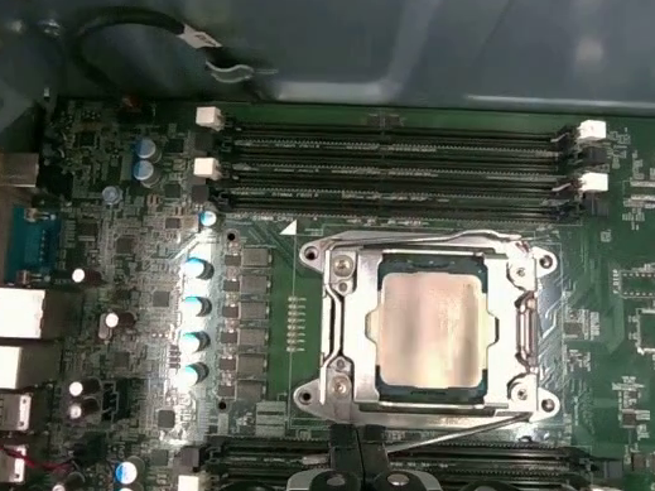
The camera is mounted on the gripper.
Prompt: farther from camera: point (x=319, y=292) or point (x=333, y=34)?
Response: Probably point (x=319, y=292).

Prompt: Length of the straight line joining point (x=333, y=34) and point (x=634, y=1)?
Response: About 8.8 cm, straight-line.

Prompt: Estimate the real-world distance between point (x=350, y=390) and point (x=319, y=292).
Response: About 3.9 cm.

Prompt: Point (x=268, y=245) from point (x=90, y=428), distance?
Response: Looks like 9.8 cm.

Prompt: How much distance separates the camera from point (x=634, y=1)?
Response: Looks like 14.0 cm.

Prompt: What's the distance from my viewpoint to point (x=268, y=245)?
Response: 20.0 cm or so.

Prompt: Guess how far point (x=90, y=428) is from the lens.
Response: It's about 18.9 cm away.

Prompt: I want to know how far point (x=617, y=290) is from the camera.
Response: Somewhere near 20.0 cm.

